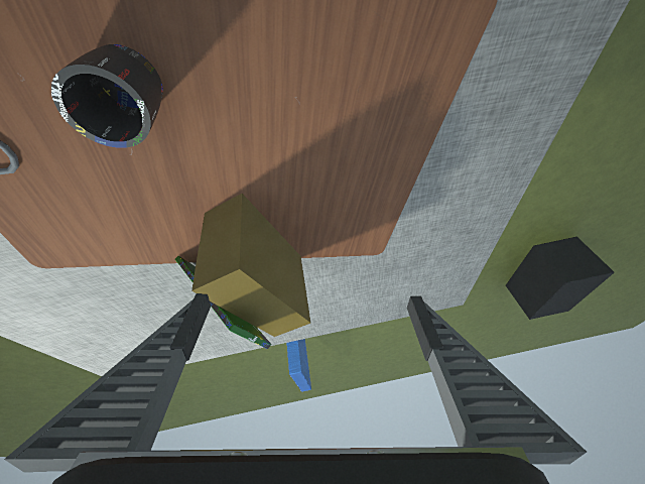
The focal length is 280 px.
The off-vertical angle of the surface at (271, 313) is 90°.
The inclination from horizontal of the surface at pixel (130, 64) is 88°.
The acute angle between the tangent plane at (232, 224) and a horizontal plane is 90°.
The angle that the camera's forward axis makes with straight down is 49°.
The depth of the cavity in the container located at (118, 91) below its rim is 4cm.
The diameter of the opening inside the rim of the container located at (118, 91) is 4cm.
